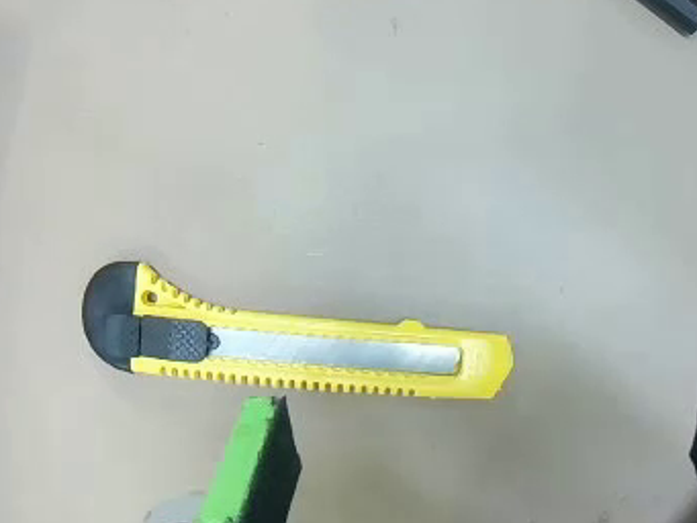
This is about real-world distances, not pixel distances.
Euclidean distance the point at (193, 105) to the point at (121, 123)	1.1 inches.
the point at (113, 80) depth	10.0 inches.
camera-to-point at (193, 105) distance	10.0 inches.
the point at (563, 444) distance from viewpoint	9.7 inches.
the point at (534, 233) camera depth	9.8 inches.
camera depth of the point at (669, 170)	9.8 inches.
